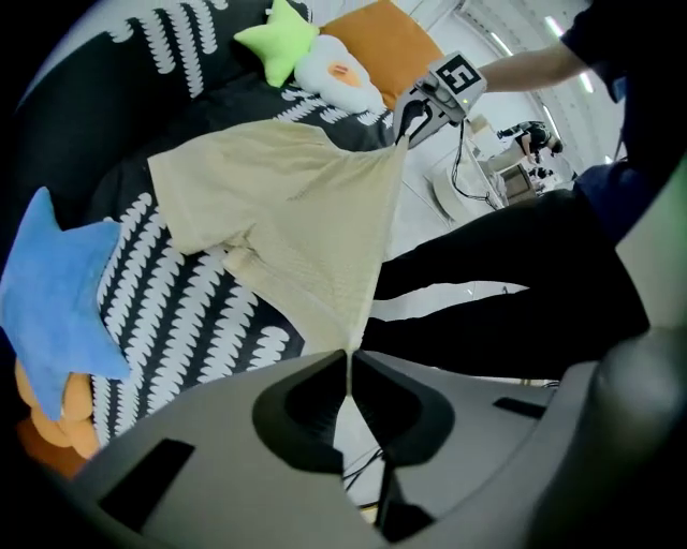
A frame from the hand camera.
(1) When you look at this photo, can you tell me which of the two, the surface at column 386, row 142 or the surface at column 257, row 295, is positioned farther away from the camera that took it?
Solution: The surface at column 386, row 142
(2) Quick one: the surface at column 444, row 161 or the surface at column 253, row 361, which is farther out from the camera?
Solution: The surface at column 444, row 161
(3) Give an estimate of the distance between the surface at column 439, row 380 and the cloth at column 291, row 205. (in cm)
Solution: 27.3 cm
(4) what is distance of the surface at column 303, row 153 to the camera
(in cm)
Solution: 26.9 cm
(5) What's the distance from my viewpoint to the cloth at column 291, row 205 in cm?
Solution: 24.2 cm
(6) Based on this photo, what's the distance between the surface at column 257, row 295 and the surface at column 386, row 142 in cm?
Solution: 56.6 cm
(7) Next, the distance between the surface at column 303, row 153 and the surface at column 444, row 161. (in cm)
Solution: 132.1 cm
